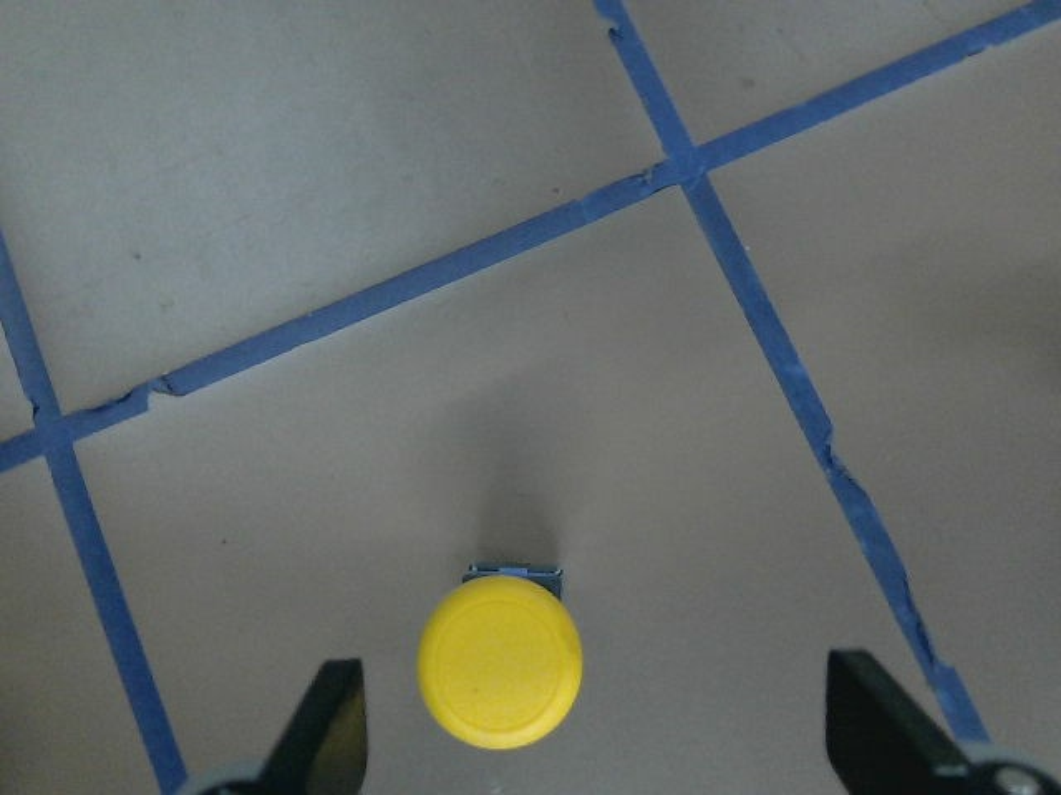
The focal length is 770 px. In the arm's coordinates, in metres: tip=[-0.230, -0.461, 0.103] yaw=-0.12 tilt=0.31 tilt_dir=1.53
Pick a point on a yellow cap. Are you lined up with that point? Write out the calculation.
Yellow cap: at (499, 666)
Where the gripper would land: (587, 659)
Gap right in the image: about -0.021 m
Gap up in the image: about -0.001 m
Image right, in the arm's axes = (cos(yaw), sin(yaw)) = (cos(-0.12), sin(-0.12)) = (0.993, -0.120)
Image up, in the arm's axes = (-sin(yaw), cos(yaw)) = (0.120, 0.993)
Move = gap right * image right + gap up * image up = -0.021 * (0.993, -0.120) + (-0.001) * (0.120, 0.993) = (-0.021, 0.002) m
New position = tip + move = (-0.230, -0.461) + (-0.021, 0.002) = (-0.251, -0.459) m
Length of the move = sqrt((-0.021)^2 + 0.002^2) = 0.021 m
Lined up (within 0.02 m)? 0.021 >= 0.02, so no
